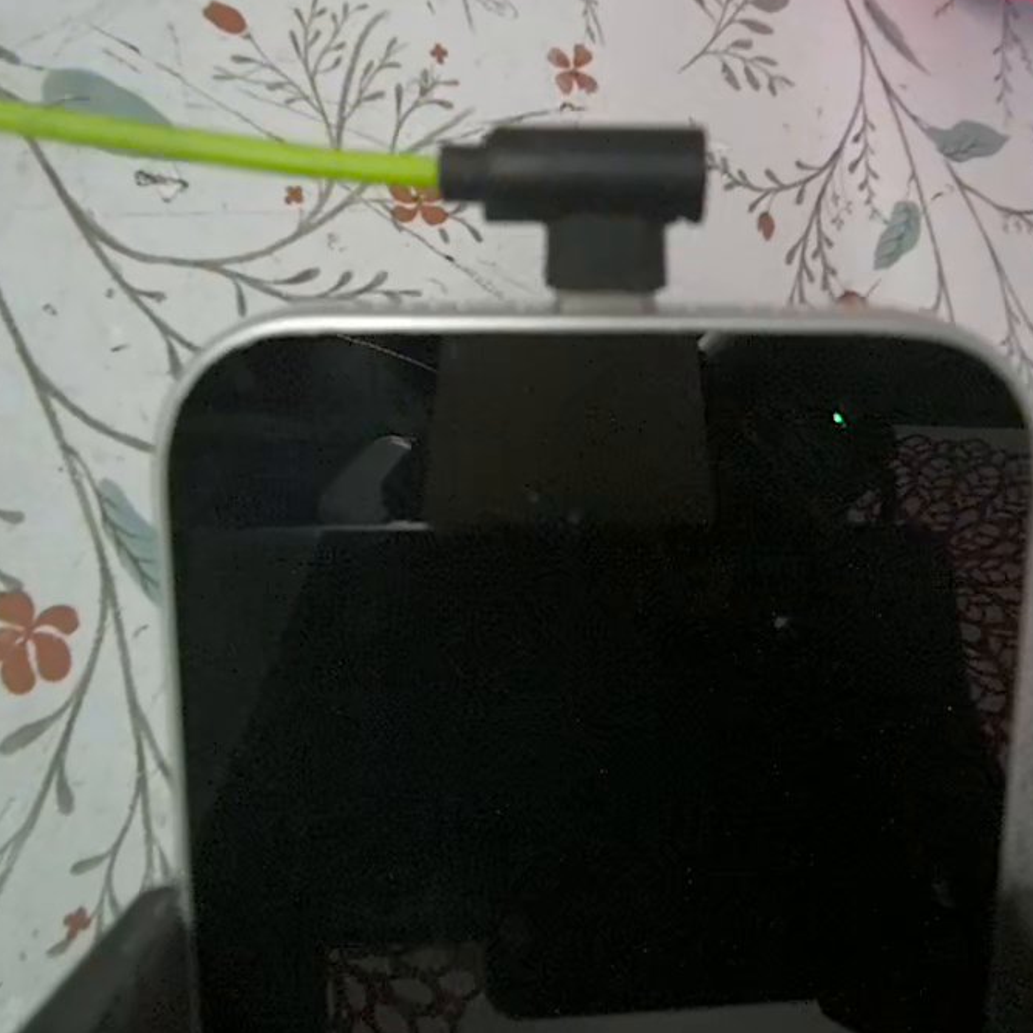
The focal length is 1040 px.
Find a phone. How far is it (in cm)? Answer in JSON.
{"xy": [594, 586], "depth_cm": 9.5}
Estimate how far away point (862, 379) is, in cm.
9.6
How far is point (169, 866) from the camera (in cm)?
17.6
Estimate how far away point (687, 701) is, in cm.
9.6
